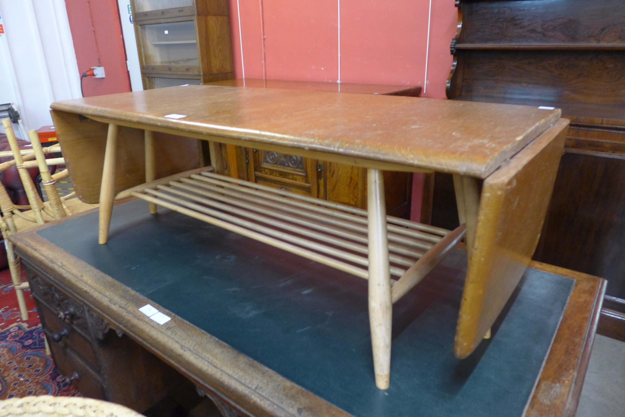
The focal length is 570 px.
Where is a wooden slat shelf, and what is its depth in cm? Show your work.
Position in the image: (297, 221)
Opposite edges: (130, 191), (442, 256)
Size in pixels = sqrt((442 - 130)^2 + (256 - 191)^2) = 319 px
Physical size ≈ 79.3 cm
Distance = focal length * physical size / size in pixels = 570 * 79.3 / 319 = 141.7 cm
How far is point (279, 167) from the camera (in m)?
2.521
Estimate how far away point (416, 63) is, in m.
2.323
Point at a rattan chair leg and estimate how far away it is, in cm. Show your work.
Position in the image: (16, 278)
Opposite edges: (7, 240), (25, 319)
Size in pixels = sqrt((25 - 7)^2 + (319 - 240)^2) = 81 px
Physical size ≈ 28.8 cm
Distance = focal length * physical size / size in pixels = 570 * 28.8 / 81 = 202.7 cm
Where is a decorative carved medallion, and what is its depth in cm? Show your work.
Position in the image: (283, 160)
Opposite edges: (262, 155), (303, 164)
Size in pixels = sqrt((303 - 262)^2 + (164 - 155)^2) = 42 px
Physical size ≈ 18.2 cm
Distance = focal length * physical size / size in pixels = 570 * 18.2 / 42 = 247.0 cm
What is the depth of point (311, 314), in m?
1.256
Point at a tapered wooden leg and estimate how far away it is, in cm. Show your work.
Position in the image: (378, 277)
Opposite edges: (374, 171), (384, 388)
Size in pixels = sqrt((384 - 374)^2 + (388 - 171)^2) = 217 px
Physical size ≈ 40.7 cm
Distance = focal length * physical size / size in pixels = 570 * 40.7 / 217 = 106.9 cm
